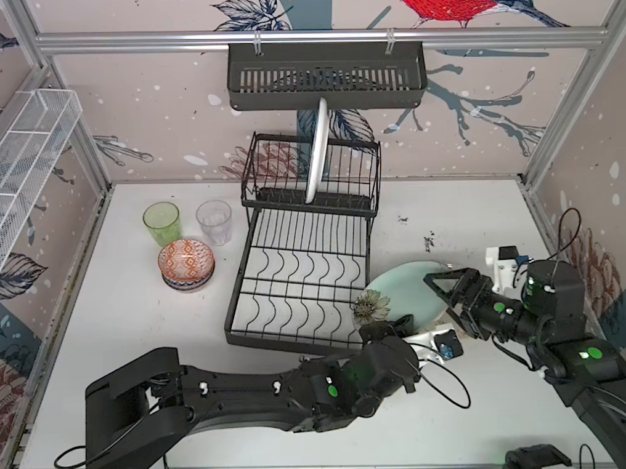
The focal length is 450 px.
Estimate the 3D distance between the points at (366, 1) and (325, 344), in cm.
70.5
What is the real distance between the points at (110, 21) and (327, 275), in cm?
71.3
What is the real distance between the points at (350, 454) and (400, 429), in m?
0.10
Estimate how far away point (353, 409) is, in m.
0.58
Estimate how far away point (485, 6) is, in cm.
92.9
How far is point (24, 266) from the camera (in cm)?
93.5
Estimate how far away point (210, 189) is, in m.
1.23
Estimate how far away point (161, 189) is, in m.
1.23
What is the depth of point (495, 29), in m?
0.95
